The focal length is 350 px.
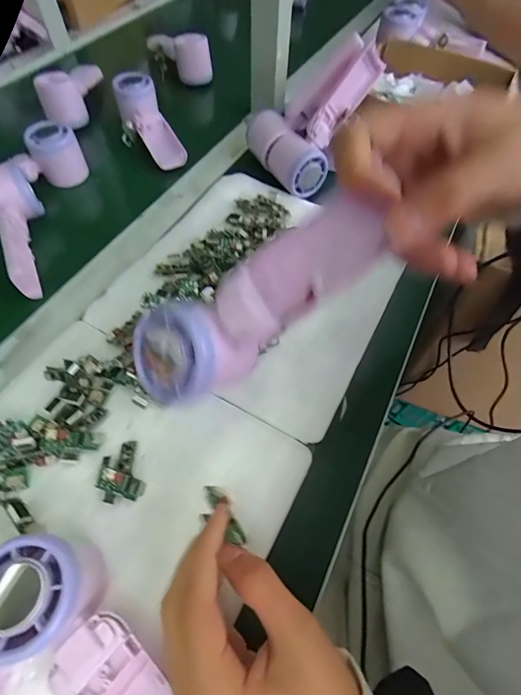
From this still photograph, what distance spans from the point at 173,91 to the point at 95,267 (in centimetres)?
42.8

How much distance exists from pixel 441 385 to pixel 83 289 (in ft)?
1.81

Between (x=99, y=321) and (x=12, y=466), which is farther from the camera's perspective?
(x=99, y=321)

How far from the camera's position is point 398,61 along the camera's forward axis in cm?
57.5

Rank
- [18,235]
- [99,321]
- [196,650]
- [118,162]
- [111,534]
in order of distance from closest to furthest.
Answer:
[196,650], [111,534], [99,321], [18,235], [118,162]

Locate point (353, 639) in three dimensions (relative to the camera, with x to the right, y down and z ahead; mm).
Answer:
(86, 270, 326)

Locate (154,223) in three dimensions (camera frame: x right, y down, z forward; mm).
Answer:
(-124, -145, 412)

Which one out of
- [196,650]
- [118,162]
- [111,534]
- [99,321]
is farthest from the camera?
[118,162]

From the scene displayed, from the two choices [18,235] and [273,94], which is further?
[273,94]

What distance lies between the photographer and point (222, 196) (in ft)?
1.40

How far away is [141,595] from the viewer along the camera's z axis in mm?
227

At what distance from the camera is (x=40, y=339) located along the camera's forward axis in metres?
0.33

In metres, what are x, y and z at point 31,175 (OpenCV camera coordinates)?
(-0.276, -0.206, 0.425)

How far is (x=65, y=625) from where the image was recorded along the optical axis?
190 mm

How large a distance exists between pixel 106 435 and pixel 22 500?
0.07 metres

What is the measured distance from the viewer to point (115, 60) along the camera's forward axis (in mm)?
822

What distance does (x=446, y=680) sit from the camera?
0.25m

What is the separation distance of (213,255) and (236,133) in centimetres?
27.8

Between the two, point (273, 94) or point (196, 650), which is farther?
point (273, 94)

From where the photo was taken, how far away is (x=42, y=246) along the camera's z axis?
1.419 ft

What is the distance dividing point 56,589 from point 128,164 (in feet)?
2.73

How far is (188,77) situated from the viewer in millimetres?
579

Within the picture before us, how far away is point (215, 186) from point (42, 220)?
21.1 centimetres
